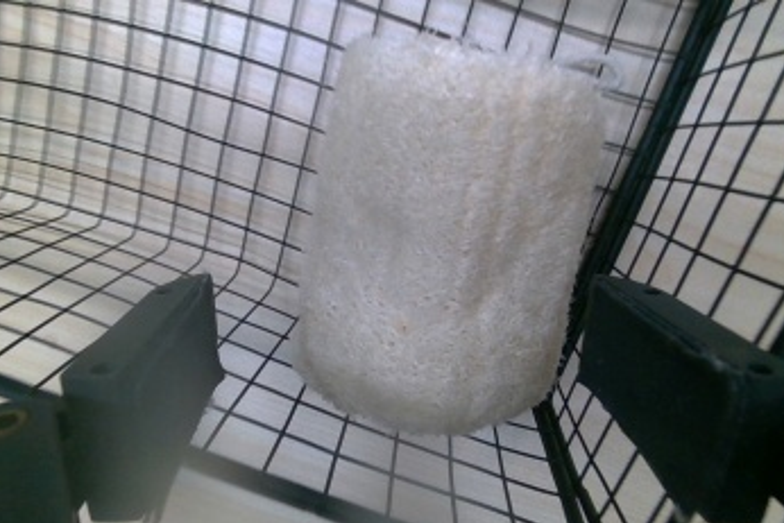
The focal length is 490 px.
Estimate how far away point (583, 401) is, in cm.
15.9
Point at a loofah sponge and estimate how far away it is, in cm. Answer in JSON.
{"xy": [461, 157], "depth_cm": 9.0}
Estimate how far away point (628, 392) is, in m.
0.081
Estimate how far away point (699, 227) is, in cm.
14.0
